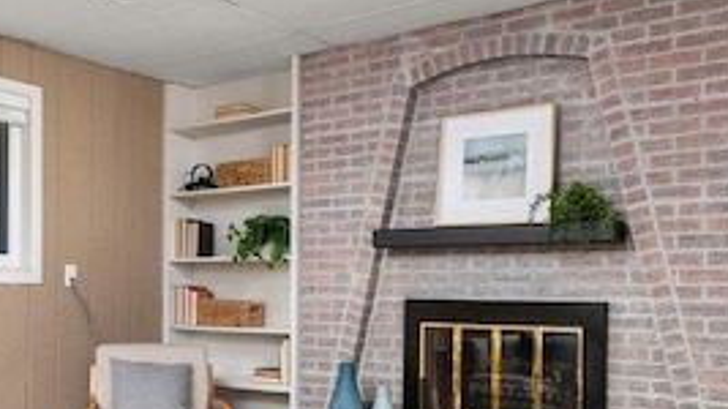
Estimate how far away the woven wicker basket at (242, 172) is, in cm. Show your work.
Endpoints: (213, 176), (272, 170)
Real span ≈ 35.0 cm
Apparent span = √((272 - 213)² + (176 - 170)²) = 59 px
Focal length ≈ 820 px
Depth = focal length × real span / apparent span = 820 × 35.0 / 59 = 486.4 cm
